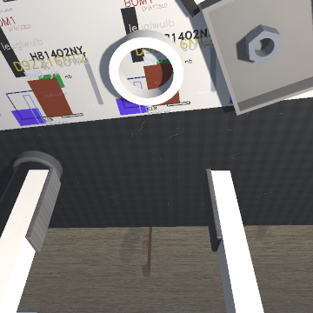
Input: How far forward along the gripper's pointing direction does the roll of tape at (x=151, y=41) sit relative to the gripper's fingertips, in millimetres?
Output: 261 millimetres
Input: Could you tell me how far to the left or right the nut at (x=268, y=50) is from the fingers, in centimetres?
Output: 16 centimetres to the right
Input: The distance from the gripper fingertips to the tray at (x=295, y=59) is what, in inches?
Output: 14 inches
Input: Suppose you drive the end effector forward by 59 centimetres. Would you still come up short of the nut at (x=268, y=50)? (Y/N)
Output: N
